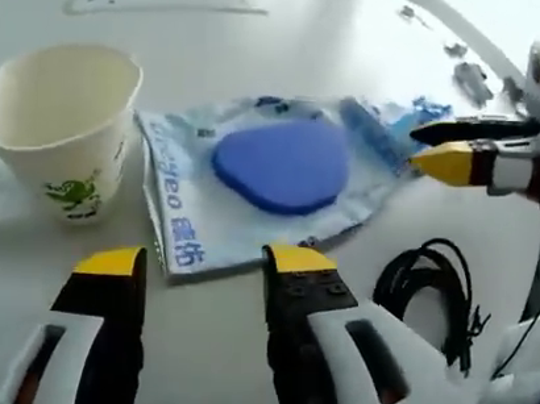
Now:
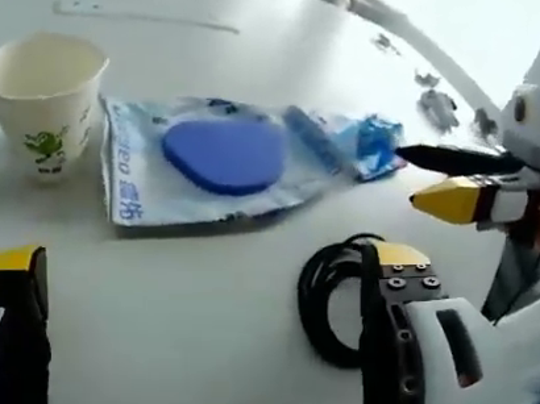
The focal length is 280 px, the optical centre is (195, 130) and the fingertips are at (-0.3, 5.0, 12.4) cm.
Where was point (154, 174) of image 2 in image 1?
[210, 203]
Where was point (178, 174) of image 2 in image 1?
[237, 198]
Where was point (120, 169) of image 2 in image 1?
[170, 203]
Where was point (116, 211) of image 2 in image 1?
[172, 257]
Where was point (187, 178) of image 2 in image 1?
[248, 202]
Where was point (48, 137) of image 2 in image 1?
[75, 185]
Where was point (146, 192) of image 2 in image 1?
[204, 227]
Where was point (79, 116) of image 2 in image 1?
[113, 153]
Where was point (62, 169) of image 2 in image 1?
[97, 211]
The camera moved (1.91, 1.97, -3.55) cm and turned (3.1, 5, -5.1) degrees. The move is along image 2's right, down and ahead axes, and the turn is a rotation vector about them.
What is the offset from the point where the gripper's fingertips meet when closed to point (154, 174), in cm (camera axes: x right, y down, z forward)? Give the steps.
In image 1: (210, 203)
Lens distortion: small
With the camera's turn undone = (210, 203) rotated by (-3.1, -5, 5.1) degrees = (178, 219)
Shift in y = 219 - 174 = 45 px
Pixels from centre = 219 - 130 = 89 px
Depth = (focal length * move down - pixels from centre * move ahead) / shift = (280 * 1.97 - 89 * (-3.55)) / 45 = (551.6 - (-315.95)) / 45 = 867.55 / 45 = 19.3 cm
Right of the camera = (x - centre x) * depth / focal length = (154 - 195) * 19.3 / 280 = -2.8 cm
Down from the camera = (y - centre y) * depth / focal length = (174 - 130) * 19.3 / 280 = 3.0 cm
Offset = (right, down, depth) - fingertips = (-2.8, 3.0, 19.3) - (-0.3, 5.0, 12.4) = (-2.5, -2.0, 6.9) cm
Between the fingers? no
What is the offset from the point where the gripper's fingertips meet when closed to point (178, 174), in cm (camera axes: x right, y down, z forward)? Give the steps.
In image 1: (237, 198)
Lens distortion: small
With the camera's turn undone = (237, 198) rotated by (-3.1, -5, 5.1) degrees = (206, 216)
Shift in y = 216 - 174 = 42 px
Pixels from centre = 216 - 130 = 86 px
Depth = (focal length * move down - pixels from centre * move ahead) / shift = (280 * 1.97 - 86 * (-3.55)) / 42 = (551.6 - (-305.3)) / 42 = 856.9 / 42 = 20.4 cm
Right of the camera = (x - centre x) * depth / focal length = (178 - 195) * 20.4 / 280 = -1.2 cm
Down from the camera = (y - centre y) * depth / focal length = (174 - 130) * 20.4 / 280 = 3.2 cm
Offset = (right, down, depth) - fingertips = (-1.2, 3.2, 20.4) - (-0.3, 5.0, 12.4) = (-0.9, -1.8, 8.0) cm
Between the fingers? no
